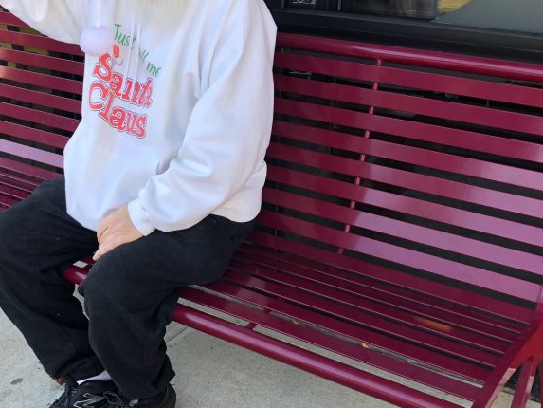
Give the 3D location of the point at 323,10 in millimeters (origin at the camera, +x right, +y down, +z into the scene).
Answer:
(170, -628, 2662)

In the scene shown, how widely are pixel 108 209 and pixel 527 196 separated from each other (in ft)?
3.55

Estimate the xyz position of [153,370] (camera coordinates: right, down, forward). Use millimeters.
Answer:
(-314, 437, 2187)

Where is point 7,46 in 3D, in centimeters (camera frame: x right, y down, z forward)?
(-98, -58, 294)

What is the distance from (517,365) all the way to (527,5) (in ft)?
3.34

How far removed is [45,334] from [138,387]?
0.31 metres

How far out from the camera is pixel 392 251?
2.23 m

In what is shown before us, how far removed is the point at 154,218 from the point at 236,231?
0.83 ft

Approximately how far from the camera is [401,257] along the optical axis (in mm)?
2219

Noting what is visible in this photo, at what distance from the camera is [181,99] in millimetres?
2059

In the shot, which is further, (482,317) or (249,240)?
(249,240)

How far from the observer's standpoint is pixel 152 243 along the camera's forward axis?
2018mm

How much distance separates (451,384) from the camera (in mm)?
1736

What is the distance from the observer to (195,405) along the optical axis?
2458 mm

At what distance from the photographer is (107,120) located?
2173mm

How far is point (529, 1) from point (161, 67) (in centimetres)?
104

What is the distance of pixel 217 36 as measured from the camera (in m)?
1.95

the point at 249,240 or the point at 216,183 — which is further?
the point at 249,240

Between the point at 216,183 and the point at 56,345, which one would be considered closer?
the point at 216,183

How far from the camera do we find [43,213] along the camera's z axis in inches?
88.5

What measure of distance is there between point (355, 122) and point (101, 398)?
3.46ft
